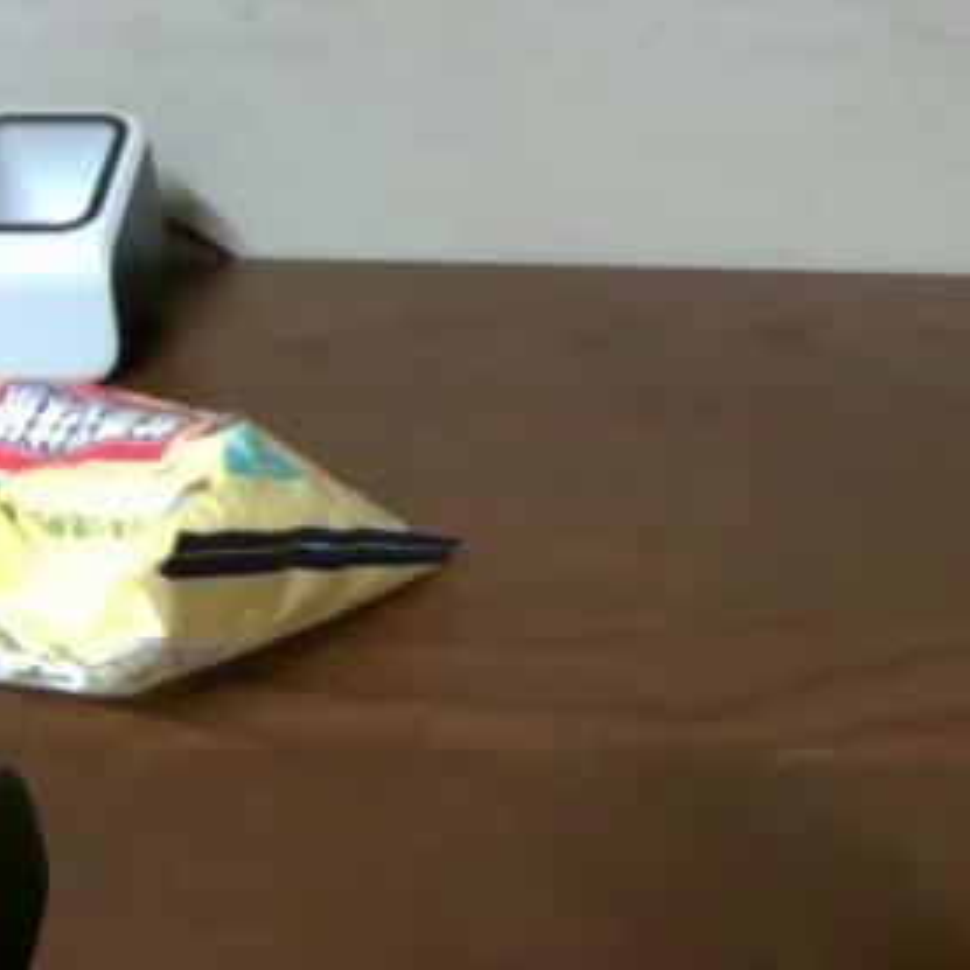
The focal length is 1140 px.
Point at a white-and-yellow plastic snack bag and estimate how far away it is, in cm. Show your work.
Position in the image: (75, 537)
Endpoints: (26, 685), (69, 387)
Size in pixels = √((69 − 26)² + (685 − 387)²) = 301 px
Physical size ≈ 9.4 cm
Distance = focal length × physical size ÷ size in pixels = 1140 × 9.4 ÷ 301 = 35.6 cm
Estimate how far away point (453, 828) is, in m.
0.299
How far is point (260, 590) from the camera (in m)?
0.332
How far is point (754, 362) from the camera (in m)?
0.524
